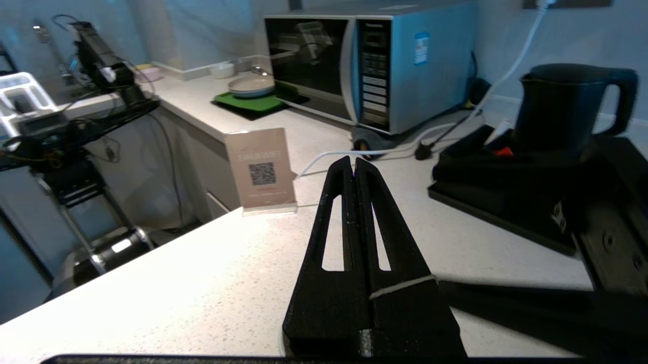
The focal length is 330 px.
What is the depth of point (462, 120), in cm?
77.5
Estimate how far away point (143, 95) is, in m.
1.315
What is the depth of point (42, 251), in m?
1.475
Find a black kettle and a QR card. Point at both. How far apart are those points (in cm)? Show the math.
Black kettle: pixel (557, 111), depth ≈ 56.3 cm
QR card: pixel (260, 169), depth ≈ 57.5 cm
Offset across the image ≈ 52.3 cm
Depth offset = 57.5 - 56.3 = 1.2 cm
Distance = √(offset across the image² + depth offset²) = √(52.3² + 1.2²) = 52.3 cm
